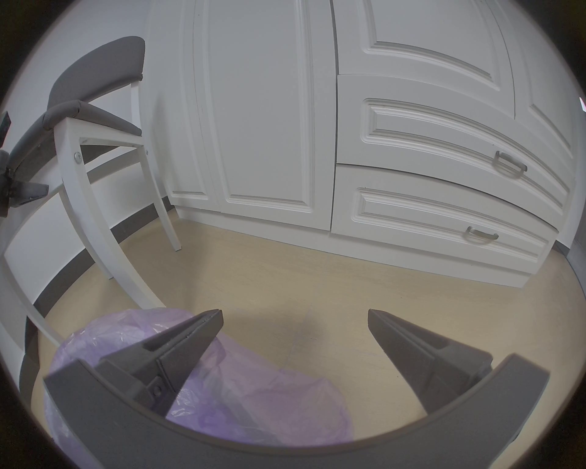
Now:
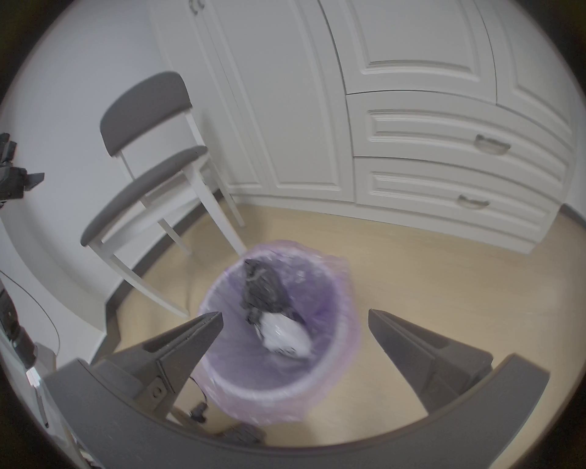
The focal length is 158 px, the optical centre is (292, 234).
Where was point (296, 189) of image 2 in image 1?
[251, 206]
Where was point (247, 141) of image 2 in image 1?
[197, 135]
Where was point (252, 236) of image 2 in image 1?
[185, 262]
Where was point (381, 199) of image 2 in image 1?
[367, 229]
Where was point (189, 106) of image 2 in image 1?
[139, 78]
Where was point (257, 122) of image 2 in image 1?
[213, 109]
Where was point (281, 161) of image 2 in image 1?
[235, 165]
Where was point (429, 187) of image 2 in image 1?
[432, 214]
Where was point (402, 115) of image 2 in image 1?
[412, 112]
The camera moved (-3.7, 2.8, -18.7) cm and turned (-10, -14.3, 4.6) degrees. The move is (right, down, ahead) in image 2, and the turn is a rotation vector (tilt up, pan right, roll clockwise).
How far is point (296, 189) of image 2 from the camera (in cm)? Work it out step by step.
Match in image 1: (251, 206)
Lens distortion: small
Corrected for the turn = (251, 206) rotated by (10, 14.3, -4.6) degrees = (287, 180)
Disparity in x = 287 - 296 = -9 px, too small to triangulate
Depth by eye ≈ 66.7 cm
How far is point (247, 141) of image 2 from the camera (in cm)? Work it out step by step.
Match in image 1: (197, 135)
Lens distortion: too large to triangulate
Depth by eye ≈ 59.7 cm
